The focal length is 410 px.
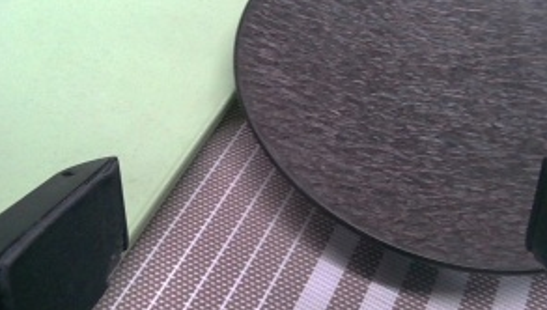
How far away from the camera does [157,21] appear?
244 millimetres

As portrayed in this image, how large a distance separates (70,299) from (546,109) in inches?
8.15

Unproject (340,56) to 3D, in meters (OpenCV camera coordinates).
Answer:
(0.034, -0.049, 0.202)

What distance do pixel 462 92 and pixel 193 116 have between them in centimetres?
13.5

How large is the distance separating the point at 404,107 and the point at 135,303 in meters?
0.145

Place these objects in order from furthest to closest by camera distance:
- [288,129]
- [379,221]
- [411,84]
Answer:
[411,84] > [288,129] > [379,221]

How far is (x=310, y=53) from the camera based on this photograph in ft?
0.661

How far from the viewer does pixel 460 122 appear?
0.610ft

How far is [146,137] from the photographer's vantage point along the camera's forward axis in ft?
0.675

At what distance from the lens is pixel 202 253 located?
0.175 m

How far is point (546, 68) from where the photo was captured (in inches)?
7.79

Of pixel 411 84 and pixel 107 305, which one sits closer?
pixel 107 305

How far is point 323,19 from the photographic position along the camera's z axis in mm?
212

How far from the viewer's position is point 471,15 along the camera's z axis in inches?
8.49

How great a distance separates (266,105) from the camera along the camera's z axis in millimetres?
180

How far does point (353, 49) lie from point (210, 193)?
101 millimetres

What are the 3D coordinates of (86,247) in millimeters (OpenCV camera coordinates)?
(-34, 17, 76)

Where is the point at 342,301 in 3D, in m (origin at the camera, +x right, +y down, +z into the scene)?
(0.028, 0.059, 0.163)

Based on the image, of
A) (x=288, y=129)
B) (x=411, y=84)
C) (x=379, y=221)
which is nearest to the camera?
(x=379, y=221)

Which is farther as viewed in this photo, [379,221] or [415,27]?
[415,27]

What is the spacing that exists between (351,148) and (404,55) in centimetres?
6.5

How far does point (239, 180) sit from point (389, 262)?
0.247 feet

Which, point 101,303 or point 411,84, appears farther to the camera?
point 411,84
